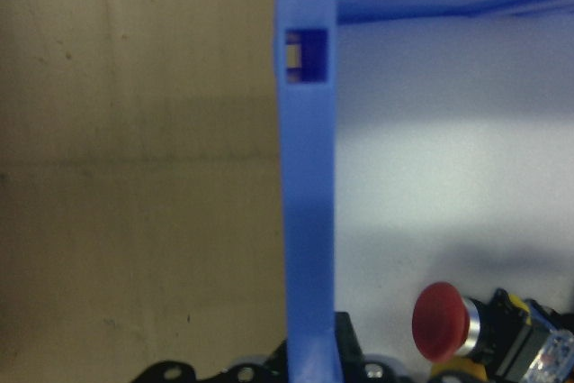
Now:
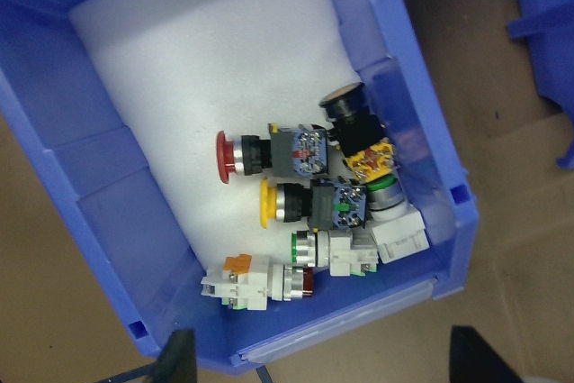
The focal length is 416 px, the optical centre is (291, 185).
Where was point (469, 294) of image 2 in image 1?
out of view
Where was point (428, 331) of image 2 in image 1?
out of view
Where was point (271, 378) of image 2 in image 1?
out of view
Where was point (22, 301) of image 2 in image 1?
out of view
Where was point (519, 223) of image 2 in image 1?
out of view
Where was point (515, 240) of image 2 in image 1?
out of view
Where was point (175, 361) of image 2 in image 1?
on the gripper
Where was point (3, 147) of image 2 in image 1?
out of view
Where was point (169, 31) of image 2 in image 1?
out of view
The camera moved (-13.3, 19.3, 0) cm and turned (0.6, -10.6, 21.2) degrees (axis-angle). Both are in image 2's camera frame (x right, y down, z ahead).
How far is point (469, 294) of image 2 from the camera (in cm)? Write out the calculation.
Same point in image 1: out of view, so can't triangulate
Estimated depth ≈ 37.8 cm
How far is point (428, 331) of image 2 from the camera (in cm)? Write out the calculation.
Same point in image 1: out of view, so can't triangulate
Estimated depth ≈ 38.7 cm
